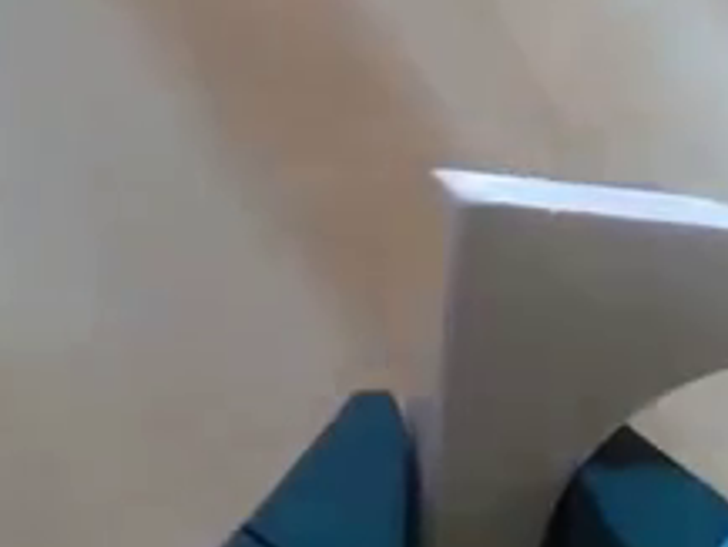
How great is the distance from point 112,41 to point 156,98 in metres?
0.01

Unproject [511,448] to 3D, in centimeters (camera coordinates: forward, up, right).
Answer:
(8.6, -1.4, 1.2)

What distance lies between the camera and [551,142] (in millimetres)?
190

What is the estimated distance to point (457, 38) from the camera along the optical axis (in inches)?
7.35

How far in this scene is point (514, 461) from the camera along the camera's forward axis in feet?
0.28

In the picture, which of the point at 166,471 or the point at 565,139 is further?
the point at 565,139

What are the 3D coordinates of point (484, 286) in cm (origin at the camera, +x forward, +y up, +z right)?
(8.4, -0.1, 0.9)

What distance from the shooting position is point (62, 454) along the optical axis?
0.16 metres

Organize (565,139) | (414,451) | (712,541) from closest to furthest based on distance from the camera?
(712,541) → (414,451) → (565,139)

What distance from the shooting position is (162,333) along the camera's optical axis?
0.548 feet

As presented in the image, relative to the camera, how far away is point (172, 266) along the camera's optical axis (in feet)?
0.55

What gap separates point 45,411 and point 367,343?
51mm

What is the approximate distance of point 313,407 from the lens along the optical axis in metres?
0.17

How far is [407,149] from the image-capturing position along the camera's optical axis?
182 millimetres

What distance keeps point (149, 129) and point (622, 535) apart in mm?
116

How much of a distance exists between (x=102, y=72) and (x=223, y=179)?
0.03 meters

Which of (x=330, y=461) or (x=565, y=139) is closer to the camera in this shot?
(x=330, y=461)
